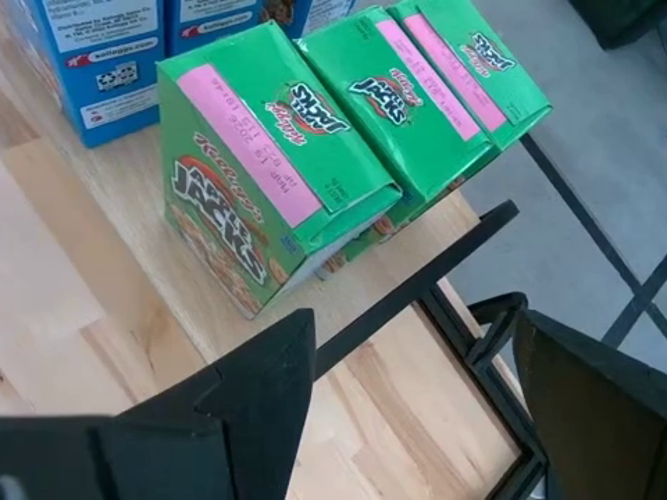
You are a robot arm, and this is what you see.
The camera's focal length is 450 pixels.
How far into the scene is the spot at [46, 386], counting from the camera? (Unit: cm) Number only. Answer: 33.3
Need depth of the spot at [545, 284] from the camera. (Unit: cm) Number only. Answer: 161.0
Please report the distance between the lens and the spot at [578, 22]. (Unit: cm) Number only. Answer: 218.0
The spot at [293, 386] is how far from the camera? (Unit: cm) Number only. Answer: 8.6
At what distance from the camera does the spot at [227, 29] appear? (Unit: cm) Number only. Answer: 21.5
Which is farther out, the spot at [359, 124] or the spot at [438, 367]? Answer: spot at [438, 367]
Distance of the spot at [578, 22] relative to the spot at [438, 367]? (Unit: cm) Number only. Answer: 244.6
